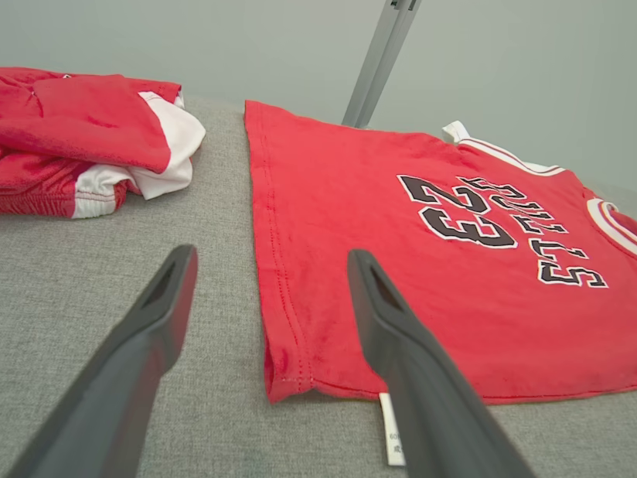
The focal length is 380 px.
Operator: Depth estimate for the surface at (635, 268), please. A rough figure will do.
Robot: 14 inches.
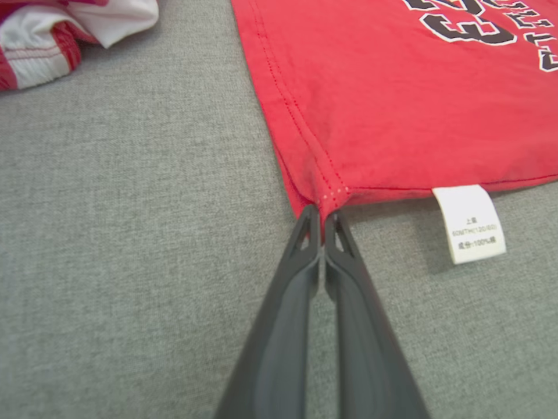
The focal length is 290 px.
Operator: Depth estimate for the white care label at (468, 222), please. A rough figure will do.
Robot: 4 inches.
